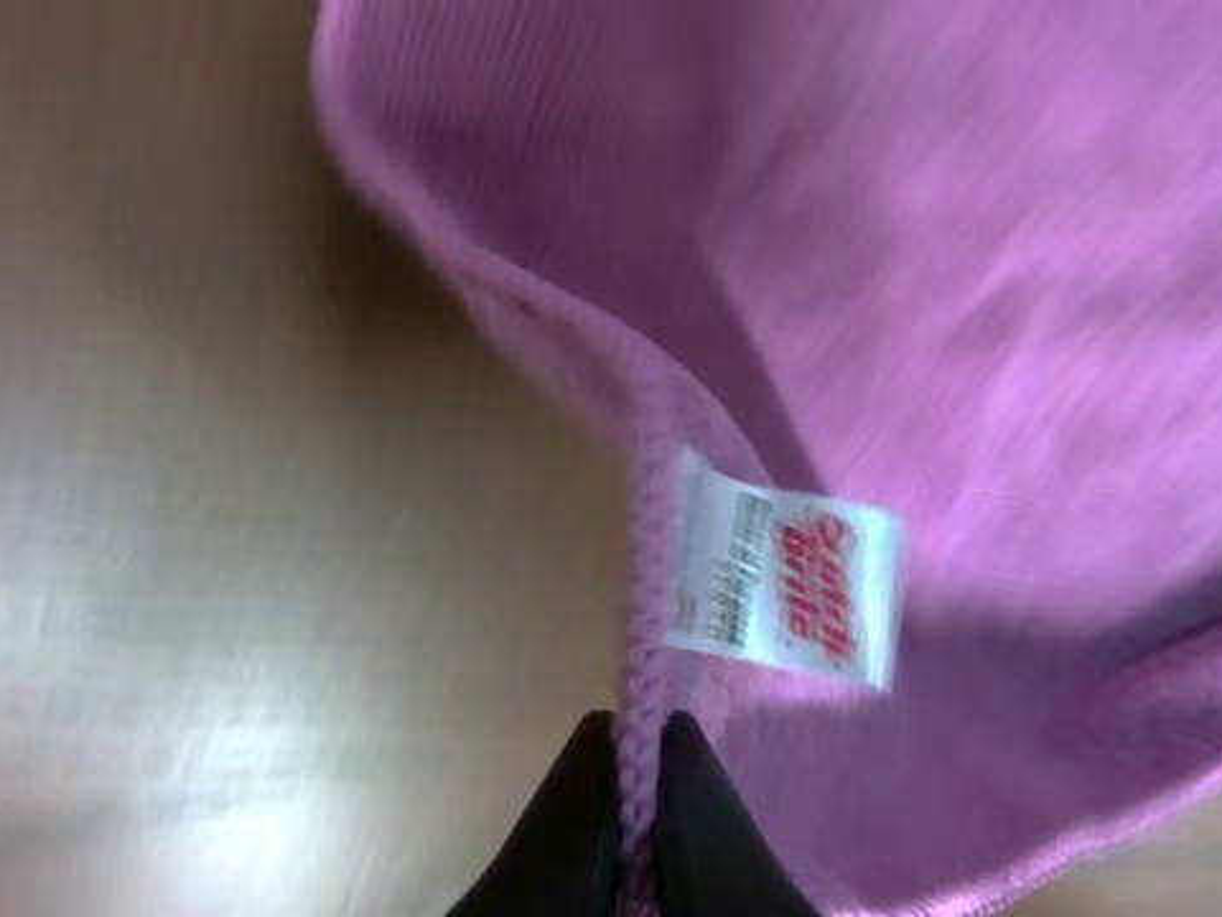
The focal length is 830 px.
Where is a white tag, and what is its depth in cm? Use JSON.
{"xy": [787, 556], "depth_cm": 16.9}
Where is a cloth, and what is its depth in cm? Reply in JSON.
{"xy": [973, 255], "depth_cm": 17.2}
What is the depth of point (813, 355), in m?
0.167
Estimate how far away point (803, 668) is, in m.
0.174
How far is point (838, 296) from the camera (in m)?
0.165
